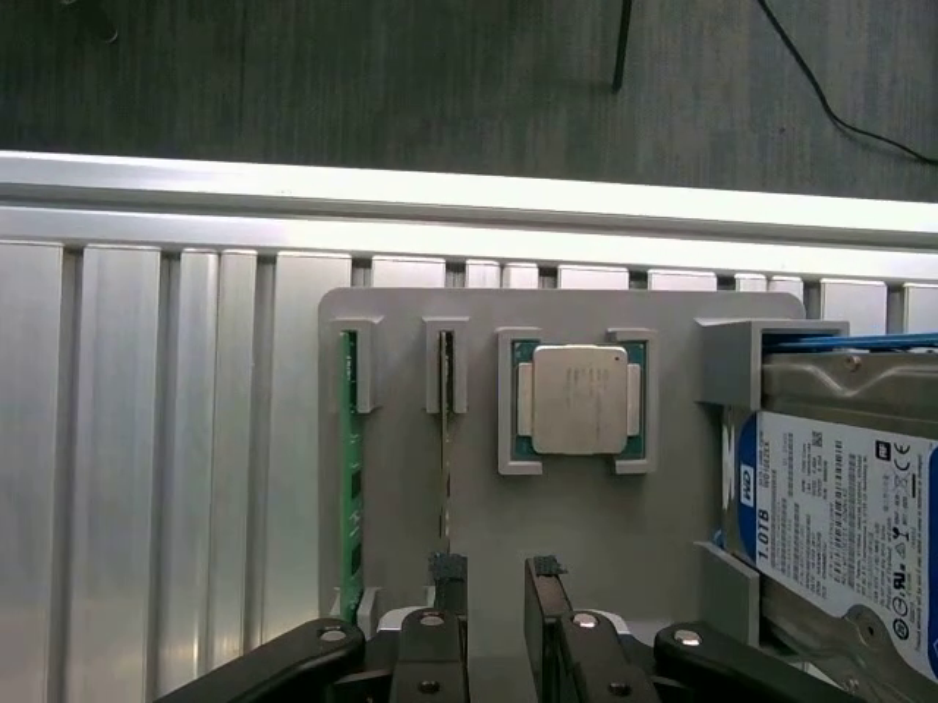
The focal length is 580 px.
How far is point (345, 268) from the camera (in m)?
0.244
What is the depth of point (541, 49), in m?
1.113
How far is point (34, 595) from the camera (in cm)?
23.6
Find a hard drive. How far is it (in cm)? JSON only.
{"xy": [828, 469], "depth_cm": 17.6}
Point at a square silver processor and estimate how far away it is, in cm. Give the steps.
Location: (581, 380)
Endpoints: (580, 344), (580, 454)
Apparent span = 454 - 344 = 110 px
Real span ≈ 4.4 cm
Depth = focal length × real span / apparent span = 580 × 4.4 / 110 = 23.2 cm
